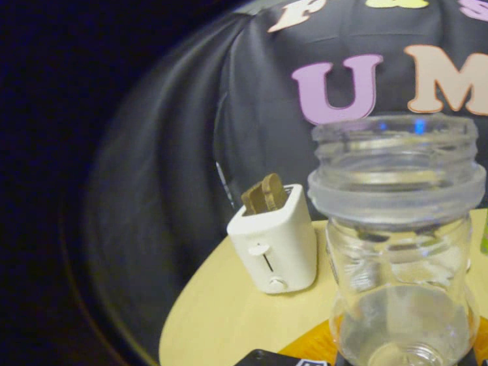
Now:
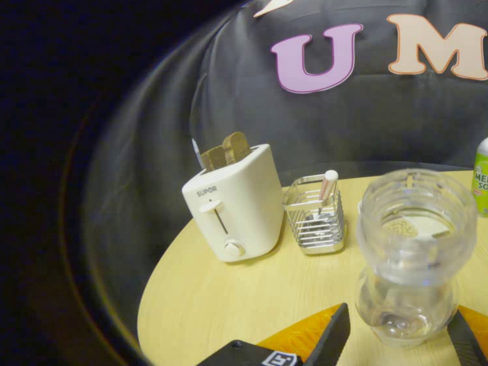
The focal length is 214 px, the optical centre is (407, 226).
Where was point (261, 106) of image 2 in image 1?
[285, 137]
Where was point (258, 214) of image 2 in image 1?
[301, 255]
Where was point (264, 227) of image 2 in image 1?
[304, 265]
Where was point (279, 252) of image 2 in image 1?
[318, 287]
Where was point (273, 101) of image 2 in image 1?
[298, 133]
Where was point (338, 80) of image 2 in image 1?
[360, 116]
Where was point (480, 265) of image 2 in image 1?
out of view
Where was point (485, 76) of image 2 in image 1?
out of view
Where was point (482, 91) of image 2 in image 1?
out of view
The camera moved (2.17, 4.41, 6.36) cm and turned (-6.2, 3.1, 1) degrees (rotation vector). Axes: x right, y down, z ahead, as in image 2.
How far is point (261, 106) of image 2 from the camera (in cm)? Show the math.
Match in image 1: (285, 137)
Lens distortion: too large to triangulate
Depth ≈ 46.2 cm
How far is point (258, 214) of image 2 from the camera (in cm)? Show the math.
Match in image 1: (301, 255)
Lens distortion: too large to triangulate
Depth ≈ 25.6 cm
